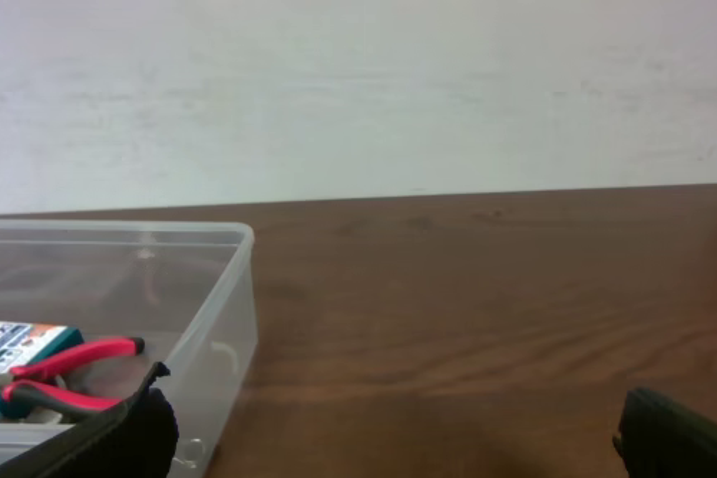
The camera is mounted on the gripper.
Q1. Measure the gap from the fingertips to the container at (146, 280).
A) 195 millimeters B) 604 millimeters C) 111 millimeters D) 343 millimeters
A1. D) 343 millimeters

Q2. What is the lateral distance, with direction, from the gripper tips to the pliers?
A) 238 millimeters to the right B) 238 millimeters to the left
A2. B) 238 millimeters to the left

Q3. Would a 70 millimeters advance of the TCP along its approach vector fall short of the pliers?
A) Yes B) No
A3. A) Yes

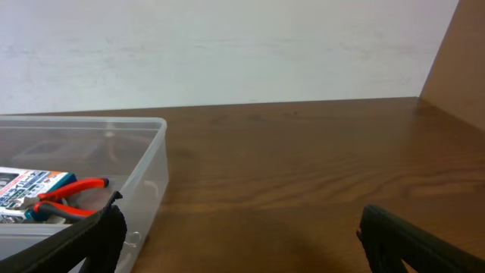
Q4. Measure the gap from the fingertips to the pliers.
A) 311 millimeters B) 538 millimeters C) 1609 millimeters D) 930 millimeters
A4. A) 311 millimeters

Q5. What is the lateral distance, with direction, from the gripper tips to the container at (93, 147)?
A) 229 millimeters to the left B) 229 millimeters to the right
A5. A) 229 millimeters to the left

Q6. Would a 100 millimeters advance of the TCP along its approach vector fall short of the container?
A) No B) Yes
A6. B) Yes

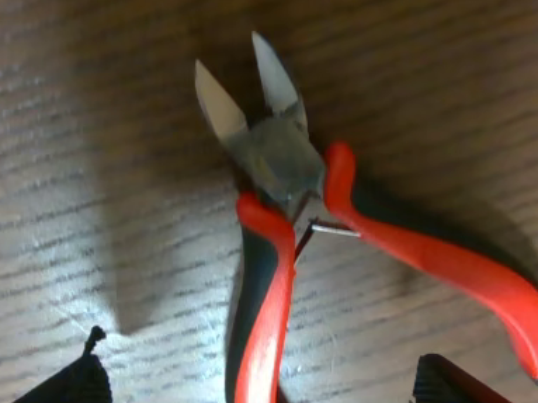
Q7. Measure the gap from the fingertips to the pliers.
A) 128 millimeters B) 80 millimeters C) 205 millimeters D) 50 millimeters
A7. D) 50 millimeters

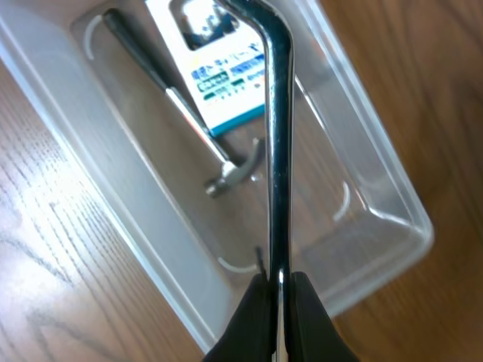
Q8. Measure the gap from the fingertips to the container at (362, 230).
A) 104 millimeters B) 163 millimeters C) 255 millimeters
A8. C) 255 millimeters

